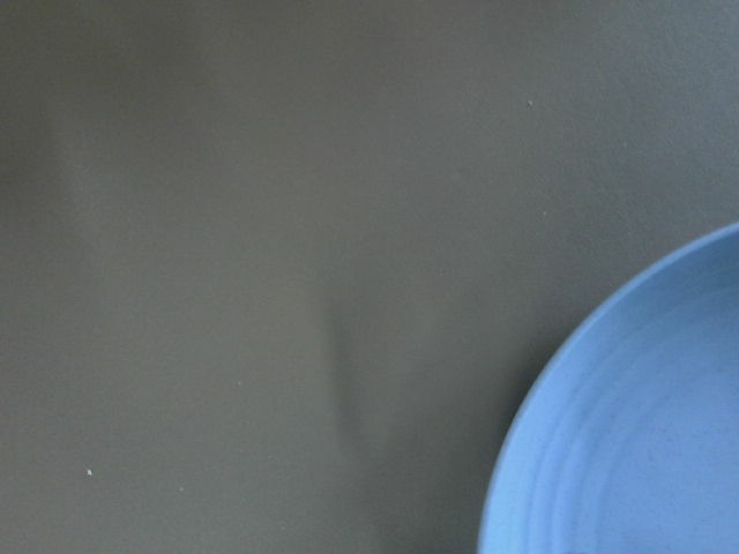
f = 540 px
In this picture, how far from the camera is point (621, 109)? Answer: 18.8 centimeters
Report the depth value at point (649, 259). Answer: 18.8 centimeters
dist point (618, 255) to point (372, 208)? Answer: 8.8 centimeters
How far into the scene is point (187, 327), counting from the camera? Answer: 19.3 centimeters
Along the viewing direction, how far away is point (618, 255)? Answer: 18.8 centimeters
